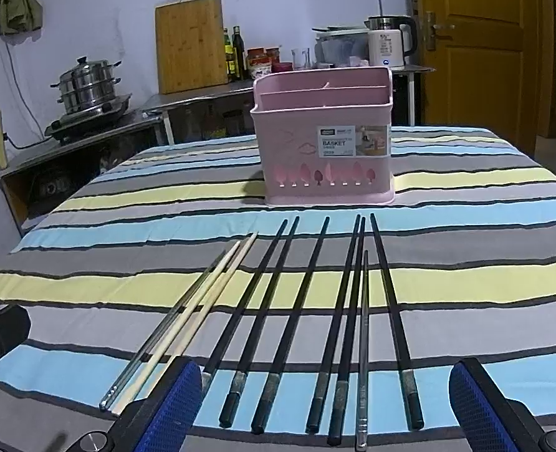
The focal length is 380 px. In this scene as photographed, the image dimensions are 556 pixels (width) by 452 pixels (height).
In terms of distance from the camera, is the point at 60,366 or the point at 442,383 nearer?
the point at 442,383

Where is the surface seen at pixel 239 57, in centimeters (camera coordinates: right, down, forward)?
(-19.4, -79.0, 167.9)

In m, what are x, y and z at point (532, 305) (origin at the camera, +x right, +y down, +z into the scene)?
(0.182, 0.054, 0.228)

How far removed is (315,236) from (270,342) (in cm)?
13.5

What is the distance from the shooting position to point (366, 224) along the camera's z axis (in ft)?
1.198

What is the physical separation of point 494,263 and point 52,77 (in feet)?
6.454

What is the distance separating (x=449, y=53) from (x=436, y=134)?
1219mm

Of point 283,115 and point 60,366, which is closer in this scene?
point 60,366

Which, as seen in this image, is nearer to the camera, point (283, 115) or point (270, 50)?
point (283, 115)

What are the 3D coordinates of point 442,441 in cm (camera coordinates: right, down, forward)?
(8.2, 10.9, 16.0)

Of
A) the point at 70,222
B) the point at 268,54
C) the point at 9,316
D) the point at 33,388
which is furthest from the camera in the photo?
the point at 268,54

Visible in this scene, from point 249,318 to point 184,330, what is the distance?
1.96 inches

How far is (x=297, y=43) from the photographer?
1.746 m

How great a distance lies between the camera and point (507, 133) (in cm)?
181.3

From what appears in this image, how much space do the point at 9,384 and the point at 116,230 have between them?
9.30 inches

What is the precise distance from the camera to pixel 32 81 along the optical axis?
4.984ft

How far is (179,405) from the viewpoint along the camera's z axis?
0.092m

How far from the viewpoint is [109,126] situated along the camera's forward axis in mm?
1340

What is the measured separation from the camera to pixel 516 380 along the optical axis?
179 mm

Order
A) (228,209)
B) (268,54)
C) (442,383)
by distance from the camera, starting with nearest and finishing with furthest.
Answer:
(442,383) → (228,209) → (268,54)

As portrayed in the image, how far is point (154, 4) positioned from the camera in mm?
1537

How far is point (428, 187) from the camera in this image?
16.25 inches

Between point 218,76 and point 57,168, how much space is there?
2.695 feet
